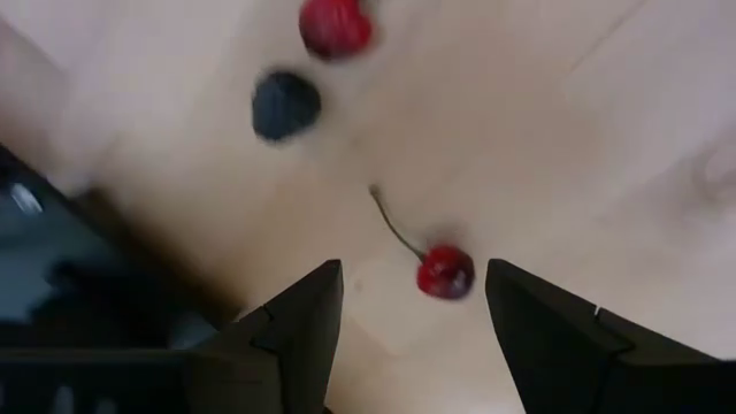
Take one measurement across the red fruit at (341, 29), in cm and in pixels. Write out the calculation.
Actual size ≈ 2.4 cm
Opposite edges: (300, 29), (372, 29)
Size in the image = 372 - 300 = 72 px
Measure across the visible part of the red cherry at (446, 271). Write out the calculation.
Actual size ≈ 2.2 cm
Opposite edges: (440, 297), (453, 247)
Size in the image = √((453 - 440)² + (297 - 247)²) = 52 px
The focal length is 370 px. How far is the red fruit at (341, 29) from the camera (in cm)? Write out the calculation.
Distance from the camera = focal length × actual size / size in the image = 370 × 2.4 / 72 = 12.3 cm
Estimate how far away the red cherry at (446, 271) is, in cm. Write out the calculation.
Distance from the camera = focal length × actual size / size in the image = 370 × 2.2 / 52 = 15.7 cm
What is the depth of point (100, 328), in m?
0.155
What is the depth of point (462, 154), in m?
0.142
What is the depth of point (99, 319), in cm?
15.7
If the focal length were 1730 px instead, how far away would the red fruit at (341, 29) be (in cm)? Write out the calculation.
Distance from the camera = focal length × actual size / size in the image = 1730 × 2.4 / 72 = 57.7 cm
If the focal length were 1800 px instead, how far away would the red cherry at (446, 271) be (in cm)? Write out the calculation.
Distance from the camera = focal length × actual size / size in the image = 1800 × 2.2 / 52 = 76.2 cm
